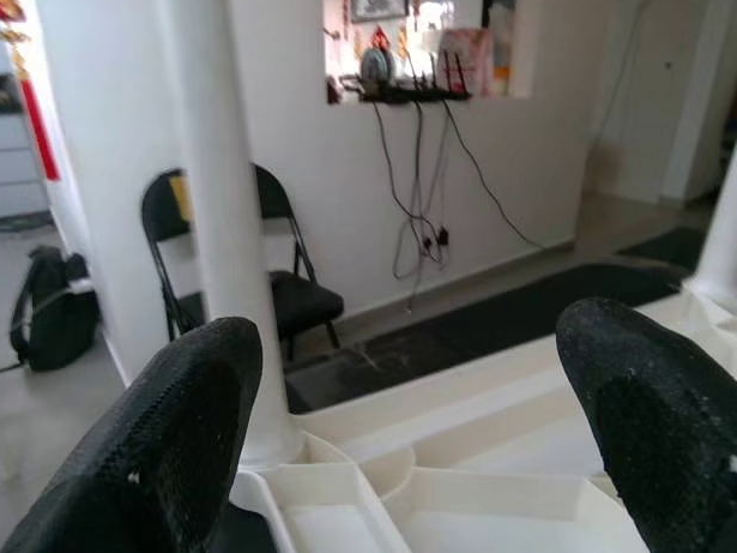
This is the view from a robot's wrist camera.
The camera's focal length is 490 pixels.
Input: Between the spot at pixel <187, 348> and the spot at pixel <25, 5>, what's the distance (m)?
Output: 1.305
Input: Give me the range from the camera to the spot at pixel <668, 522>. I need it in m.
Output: 0.069
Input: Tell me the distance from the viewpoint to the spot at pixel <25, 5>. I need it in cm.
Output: 101.3
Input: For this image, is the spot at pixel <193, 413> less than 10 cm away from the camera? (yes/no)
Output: yes
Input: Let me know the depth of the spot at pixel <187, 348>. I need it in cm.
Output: 7.6
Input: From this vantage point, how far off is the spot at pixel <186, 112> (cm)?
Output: 22.3
